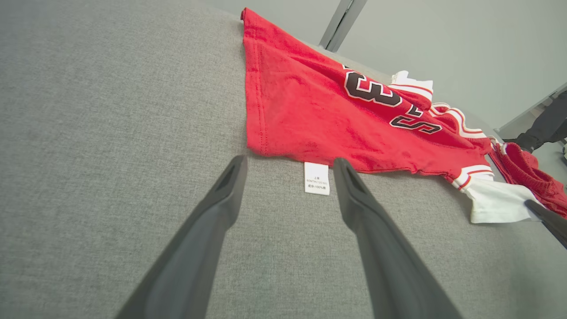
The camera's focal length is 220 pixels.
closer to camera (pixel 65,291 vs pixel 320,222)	Pixel 65,291
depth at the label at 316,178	21 cm
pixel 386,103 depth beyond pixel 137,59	7 cm
